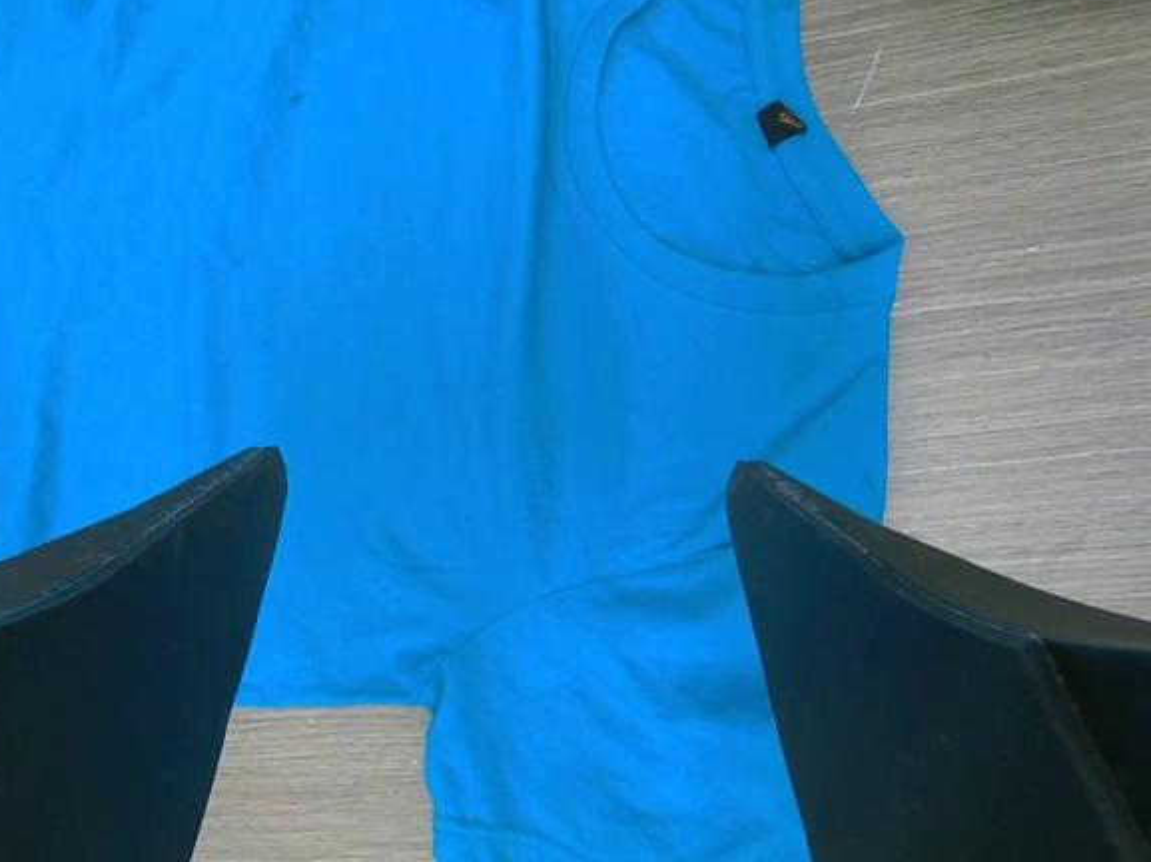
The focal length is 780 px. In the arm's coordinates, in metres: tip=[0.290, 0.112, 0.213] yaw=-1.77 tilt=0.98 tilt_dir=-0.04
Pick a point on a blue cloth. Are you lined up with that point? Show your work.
Blue cloth: at (403, 194)
Spot straight below the gripper: (610, 462)
Offset right in the image ≈ -0.095 m
Offset up in the image ≈ 0.124 m
Image right, in the arm's axes = (cos(yaw), sin(yaw)) = (cos(-1.77), sin(-1.77)) = (-0.198, -0.980)
Image up, in the arm's axes = (-sin(yaw), cos(yaw)) = (0.980, -0.198)
Move = offset right × image right + offset up × image up = -0.095 × (-0.198, -0.980) + 0.124 × (0.980, -0.198) = (0.140, 0.069) m
Target = tip + move = (0.290, 0.112) + (0.140, 0.069) = (0.430, 0.181) m
Distance to move = √(0.140² + 0.069²) = 0.156 m
Lined up (within 0.02 m)? 0.156 ≥ 0.02, so no
